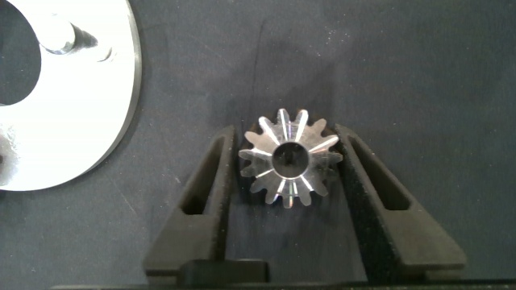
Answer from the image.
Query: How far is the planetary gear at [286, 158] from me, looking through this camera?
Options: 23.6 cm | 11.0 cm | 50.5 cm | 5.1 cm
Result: 11.0 cm
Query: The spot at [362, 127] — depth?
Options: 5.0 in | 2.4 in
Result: 5.0 in
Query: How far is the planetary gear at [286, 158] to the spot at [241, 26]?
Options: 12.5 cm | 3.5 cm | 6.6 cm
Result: 6.6 cm
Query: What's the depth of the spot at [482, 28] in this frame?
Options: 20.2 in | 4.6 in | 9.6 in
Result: 4.6 in
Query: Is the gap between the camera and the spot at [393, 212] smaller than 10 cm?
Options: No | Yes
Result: Yes
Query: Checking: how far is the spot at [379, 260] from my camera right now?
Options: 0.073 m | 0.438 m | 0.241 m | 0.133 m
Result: 0.073 m
